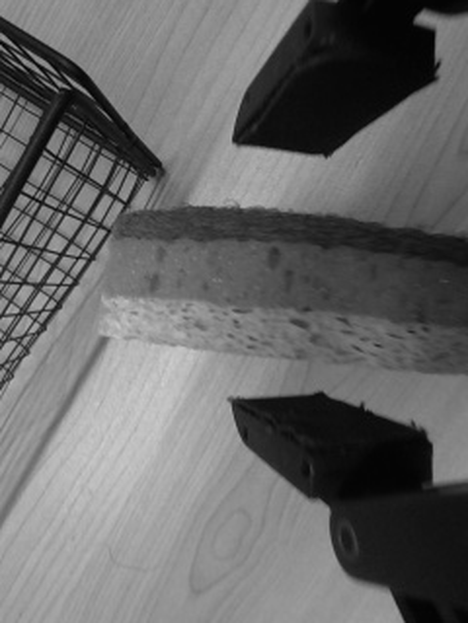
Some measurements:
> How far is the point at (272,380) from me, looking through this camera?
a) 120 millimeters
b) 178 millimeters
b) 178 millimeters
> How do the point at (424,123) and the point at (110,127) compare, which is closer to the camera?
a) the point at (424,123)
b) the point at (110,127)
b) the point at (110,127)
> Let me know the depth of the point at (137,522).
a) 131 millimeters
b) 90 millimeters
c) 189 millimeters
c) 189 millimeters
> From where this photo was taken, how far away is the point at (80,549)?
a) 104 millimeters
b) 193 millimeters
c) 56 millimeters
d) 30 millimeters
b) 193 millimeters
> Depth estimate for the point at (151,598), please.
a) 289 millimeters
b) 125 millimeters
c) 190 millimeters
c) 190 millimeters
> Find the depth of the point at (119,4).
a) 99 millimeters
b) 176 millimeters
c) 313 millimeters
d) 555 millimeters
b) 176 millimeters
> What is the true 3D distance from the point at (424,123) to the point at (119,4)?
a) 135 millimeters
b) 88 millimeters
a) 135 millimeters
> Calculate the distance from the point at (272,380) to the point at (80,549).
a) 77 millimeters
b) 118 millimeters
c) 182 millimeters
b) 118 millimeters
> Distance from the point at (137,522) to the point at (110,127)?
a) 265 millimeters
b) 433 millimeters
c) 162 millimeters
c) 162 millimeters
